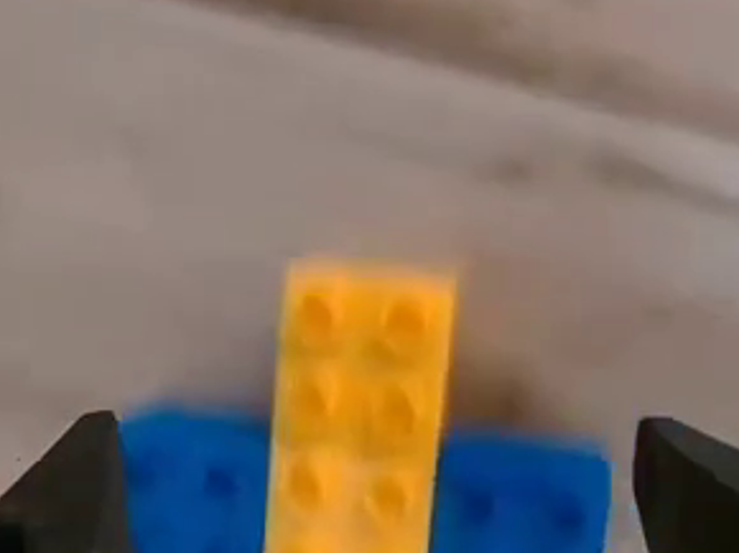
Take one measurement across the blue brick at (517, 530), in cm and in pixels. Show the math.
True size: about 3.1 cm
Edges: (434, 521), (604, 540)
Apparent size = sqrt((604 - 434)^2 + (540 - 521)^2) = 171 px
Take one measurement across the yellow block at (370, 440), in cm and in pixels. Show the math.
True size: about 2.9 cm
Edges: (275, 431), (438, 448)
Apparent size = sqrt((438 - 275)^2 + (448 - 431)^2) = 164 px
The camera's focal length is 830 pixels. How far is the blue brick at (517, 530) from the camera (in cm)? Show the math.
Distance = focal length * true size / apparent size = 830 * 3.1 / 171 = 15.0 cm
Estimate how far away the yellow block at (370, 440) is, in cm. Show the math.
Distance = focal length * true size / apparent size = 830 * 2.9 / 164 = 14.7 cm
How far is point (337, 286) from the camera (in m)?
0.140
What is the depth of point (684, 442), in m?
0.096
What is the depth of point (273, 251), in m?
0.173
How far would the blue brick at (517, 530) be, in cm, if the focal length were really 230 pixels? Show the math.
Distance = focal length * true size / apparent size = 230 * 3.1 / 171 = 4.2 cm
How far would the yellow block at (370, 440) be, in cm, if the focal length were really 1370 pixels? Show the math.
Distance = focal length * true size / apparent size = 1370 * 2.9 / 164 = 24.2 cm
